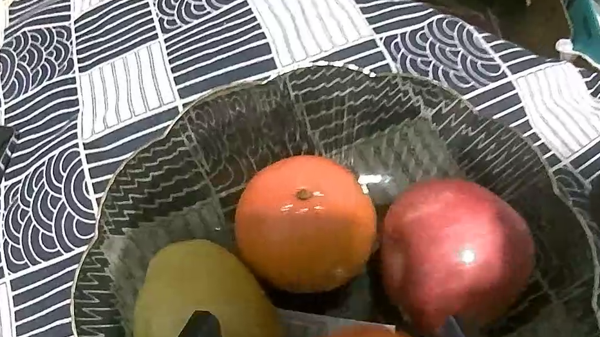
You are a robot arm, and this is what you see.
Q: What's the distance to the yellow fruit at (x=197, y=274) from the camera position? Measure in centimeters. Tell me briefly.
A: About 15.3 cm.
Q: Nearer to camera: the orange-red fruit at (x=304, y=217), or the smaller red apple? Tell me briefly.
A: The closer one is the smaller red apple.
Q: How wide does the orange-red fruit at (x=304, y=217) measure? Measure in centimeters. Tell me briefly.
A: roughly 6.4 cm
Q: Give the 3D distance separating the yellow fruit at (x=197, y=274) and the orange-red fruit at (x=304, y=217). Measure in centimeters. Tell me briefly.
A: I get 5.1 cm.
